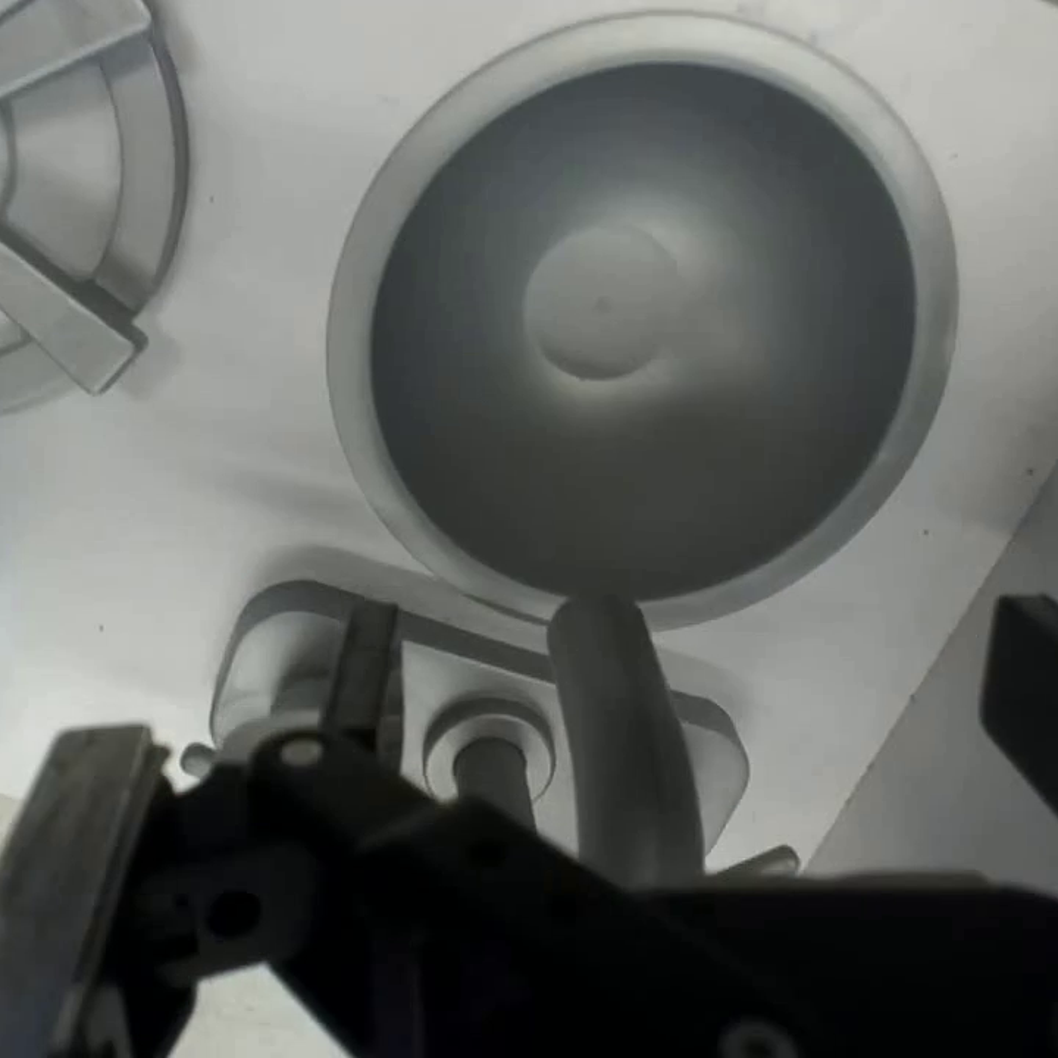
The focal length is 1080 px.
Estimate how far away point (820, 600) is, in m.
0.31
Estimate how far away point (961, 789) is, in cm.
29.1
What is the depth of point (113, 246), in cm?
25.8
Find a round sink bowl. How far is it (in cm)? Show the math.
Pixel: (645, 303)
Opposite edges: (334, 296), (951, 339)
Apparent span = sqrt((951 - 334)**2 + (339 - 296)**2) = 618 px
True span ~ 15.3 cm
Depth = focal length * true span / apparent span = 1080 * 15.3 / 618 = 26.7 cm
